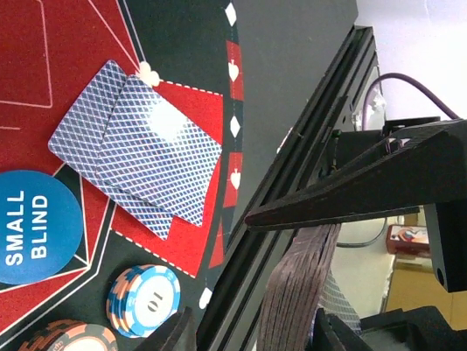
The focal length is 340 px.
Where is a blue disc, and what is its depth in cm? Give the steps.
Position in the image: (26, 216)
Endpoints: (27, 171), (27, 284)
Size in pixels = 284 - 171 = 113 px
Real size: about 4.8 cm
Depth = focal length * real size / size in pixels = 340 * 4.8 / 113 = 14.4 cm
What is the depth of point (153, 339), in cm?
7.3
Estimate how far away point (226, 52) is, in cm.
25.8
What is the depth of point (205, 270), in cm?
25.0
